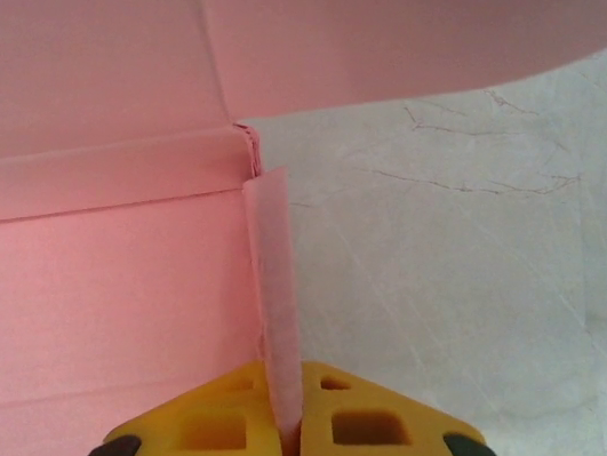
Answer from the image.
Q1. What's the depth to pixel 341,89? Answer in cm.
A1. 10.6 cm.

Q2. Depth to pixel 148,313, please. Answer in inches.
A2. 4.1 in.

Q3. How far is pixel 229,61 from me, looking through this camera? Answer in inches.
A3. 3.9 in.

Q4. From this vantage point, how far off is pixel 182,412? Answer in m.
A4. 0.070 m.

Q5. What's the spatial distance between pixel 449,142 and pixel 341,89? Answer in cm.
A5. 3.0 cm.

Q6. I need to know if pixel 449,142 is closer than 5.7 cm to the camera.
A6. No.

